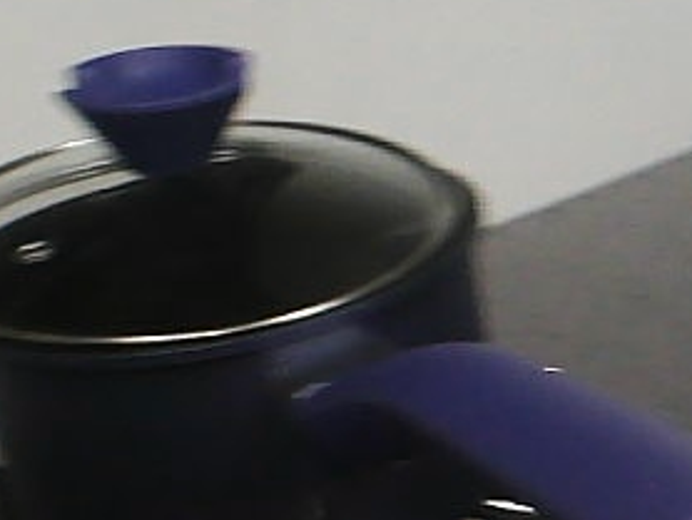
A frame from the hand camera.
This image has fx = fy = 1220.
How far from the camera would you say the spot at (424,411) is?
24.2 centimeters

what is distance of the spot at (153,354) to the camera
29.1 centimeters

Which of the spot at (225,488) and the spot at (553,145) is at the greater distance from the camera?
the spot at (553,145)

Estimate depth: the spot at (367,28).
69.0 centimeters

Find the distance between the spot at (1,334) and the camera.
30.6 centimeters

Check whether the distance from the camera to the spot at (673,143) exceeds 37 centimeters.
yes

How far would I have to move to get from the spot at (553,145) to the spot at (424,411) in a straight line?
56.5 centimeters

